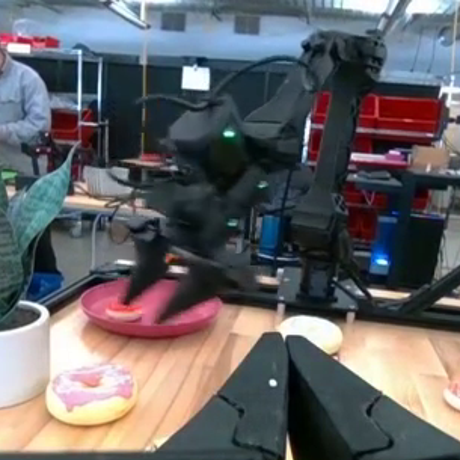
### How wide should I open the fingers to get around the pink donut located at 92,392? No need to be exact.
0.08 meters

